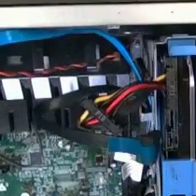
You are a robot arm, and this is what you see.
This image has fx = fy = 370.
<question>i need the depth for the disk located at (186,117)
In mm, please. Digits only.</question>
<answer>224</answer>
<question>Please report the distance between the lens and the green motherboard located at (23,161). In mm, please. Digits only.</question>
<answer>378</answer>
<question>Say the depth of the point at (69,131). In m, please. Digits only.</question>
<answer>0.201</answer>
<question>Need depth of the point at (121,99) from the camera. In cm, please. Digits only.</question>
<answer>18.8</answer>
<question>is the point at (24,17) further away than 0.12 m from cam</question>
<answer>Yes.</answer>
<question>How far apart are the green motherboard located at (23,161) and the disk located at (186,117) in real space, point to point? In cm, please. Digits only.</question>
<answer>20.6</answer>
